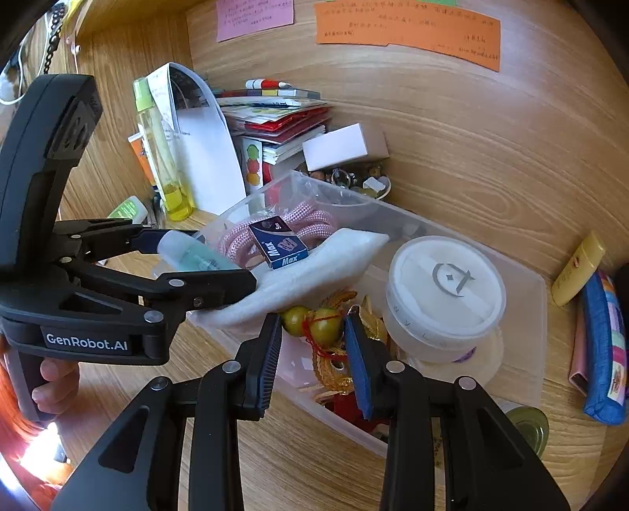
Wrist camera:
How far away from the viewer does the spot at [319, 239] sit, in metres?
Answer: 0.220 m
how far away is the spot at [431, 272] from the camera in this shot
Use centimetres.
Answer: 10.7 cm
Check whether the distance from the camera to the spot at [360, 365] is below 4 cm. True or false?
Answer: false
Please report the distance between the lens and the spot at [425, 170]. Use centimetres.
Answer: 25.1 cm
